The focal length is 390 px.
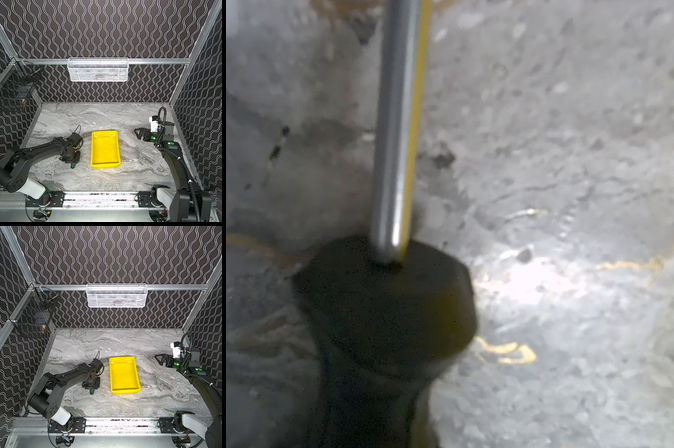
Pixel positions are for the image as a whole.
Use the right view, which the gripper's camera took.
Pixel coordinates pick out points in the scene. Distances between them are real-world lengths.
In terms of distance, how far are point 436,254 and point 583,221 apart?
0.026 metres

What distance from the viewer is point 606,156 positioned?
7.2 cm

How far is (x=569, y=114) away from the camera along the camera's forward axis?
68 millimetres

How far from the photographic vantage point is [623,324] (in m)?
0.083

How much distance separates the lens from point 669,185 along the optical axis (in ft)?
0.248

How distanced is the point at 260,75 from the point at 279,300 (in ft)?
0.118

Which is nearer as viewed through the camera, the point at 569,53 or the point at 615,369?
the point at 569,53

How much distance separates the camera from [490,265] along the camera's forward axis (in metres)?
0.074

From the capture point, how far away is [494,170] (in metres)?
0.068

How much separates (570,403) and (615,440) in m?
0.016

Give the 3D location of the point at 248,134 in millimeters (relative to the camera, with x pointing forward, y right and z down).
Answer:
(57, -32, -13)

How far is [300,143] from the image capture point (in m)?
0.060

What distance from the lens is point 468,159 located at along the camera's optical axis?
6.7 cm

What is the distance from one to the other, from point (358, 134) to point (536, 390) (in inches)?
2.37

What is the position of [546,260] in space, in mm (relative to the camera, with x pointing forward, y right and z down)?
(76, 16, 6)

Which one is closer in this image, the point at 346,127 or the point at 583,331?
the point at 346,127
